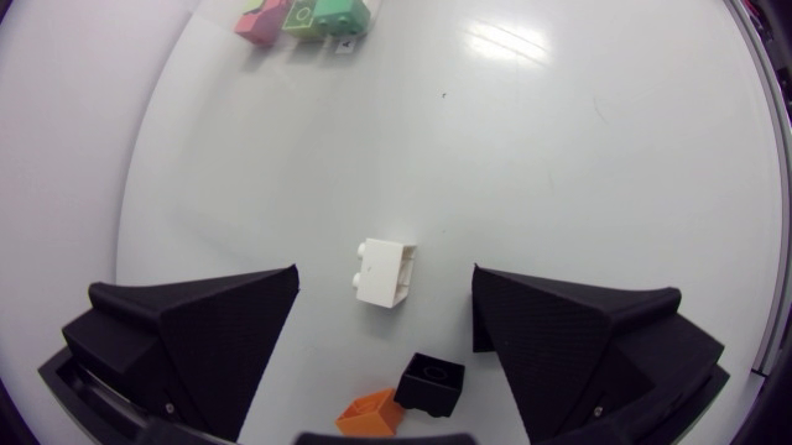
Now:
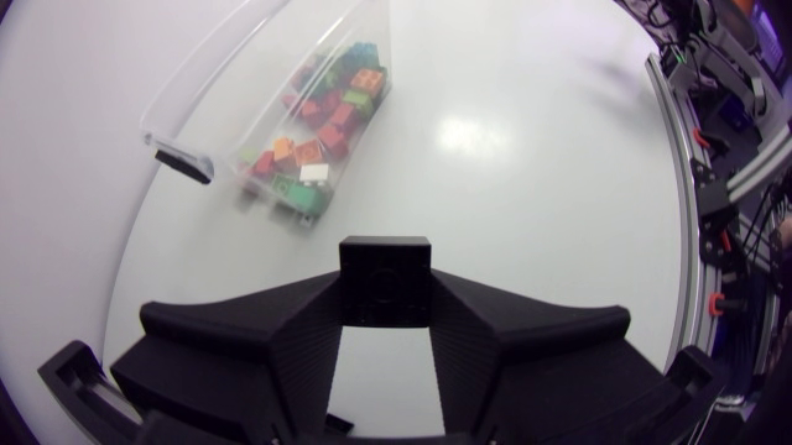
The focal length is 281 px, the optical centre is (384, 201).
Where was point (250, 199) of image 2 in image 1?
[263, 53]
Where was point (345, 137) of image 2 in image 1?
out of view
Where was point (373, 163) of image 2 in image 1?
out of view
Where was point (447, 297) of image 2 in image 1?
on the gripper
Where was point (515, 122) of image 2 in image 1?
out of view
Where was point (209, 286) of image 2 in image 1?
[212, 182]
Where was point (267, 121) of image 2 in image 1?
out of view
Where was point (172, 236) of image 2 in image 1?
[169, 144]
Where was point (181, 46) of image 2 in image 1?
out of view
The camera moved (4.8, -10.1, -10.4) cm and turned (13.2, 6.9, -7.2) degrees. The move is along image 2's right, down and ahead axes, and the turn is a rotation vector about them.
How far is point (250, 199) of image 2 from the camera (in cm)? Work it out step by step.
Same point in image 1: (263, 53)
Lens distortion: too large to triangulate
Estimated depth: about 34.5 cm
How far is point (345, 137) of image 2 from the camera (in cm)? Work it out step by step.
Same point in image 1: out of view, so can't triangulate
Estimated depth: about 30.3 cm
